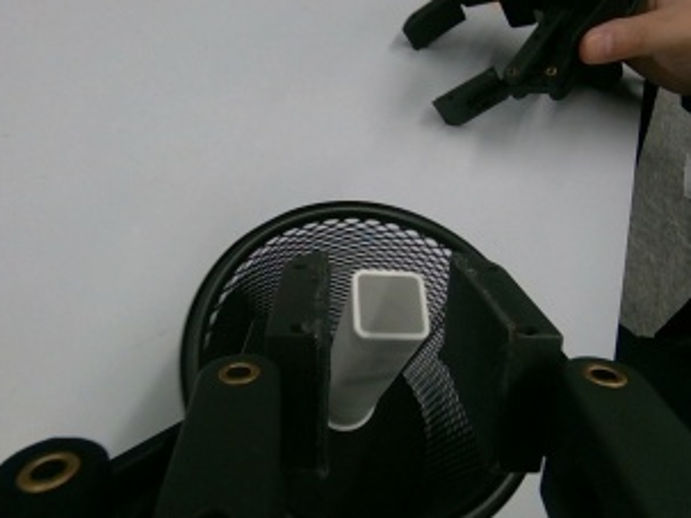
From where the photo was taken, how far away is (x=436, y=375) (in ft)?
0.651

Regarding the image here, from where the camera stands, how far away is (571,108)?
33.8 cm

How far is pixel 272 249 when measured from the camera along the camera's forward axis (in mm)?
137

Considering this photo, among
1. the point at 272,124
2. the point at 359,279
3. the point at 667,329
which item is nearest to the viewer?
the point at 359,279

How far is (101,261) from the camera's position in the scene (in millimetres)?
228

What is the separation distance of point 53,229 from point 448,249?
0.624 ft

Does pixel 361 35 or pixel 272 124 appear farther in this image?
pixel 361 35

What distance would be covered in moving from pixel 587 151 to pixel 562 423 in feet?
0.965

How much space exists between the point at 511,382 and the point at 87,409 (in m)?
0.179

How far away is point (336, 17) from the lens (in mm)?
353

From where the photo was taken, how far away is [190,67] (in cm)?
30.3

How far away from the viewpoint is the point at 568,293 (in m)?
0.258

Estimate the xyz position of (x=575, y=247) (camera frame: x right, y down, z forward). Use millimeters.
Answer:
(128, -6, 275)

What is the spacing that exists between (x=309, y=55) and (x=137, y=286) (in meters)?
0.192

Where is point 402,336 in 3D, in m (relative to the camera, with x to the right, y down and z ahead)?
(0.015, 0.020, 0.127)

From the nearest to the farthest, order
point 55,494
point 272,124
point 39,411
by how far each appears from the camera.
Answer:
1. point 55,494
2. point 39,411
3. point 272,124

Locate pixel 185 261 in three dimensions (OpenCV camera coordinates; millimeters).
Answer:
(-76, 1, 234)

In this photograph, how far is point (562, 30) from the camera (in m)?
0.268

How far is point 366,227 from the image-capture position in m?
0.145

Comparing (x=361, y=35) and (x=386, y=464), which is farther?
(x=361, y=35)

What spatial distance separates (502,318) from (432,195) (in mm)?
209

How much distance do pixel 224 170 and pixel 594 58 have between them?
0.679ft

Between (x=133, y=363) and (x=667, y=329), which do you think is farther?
(x=667, y=329)
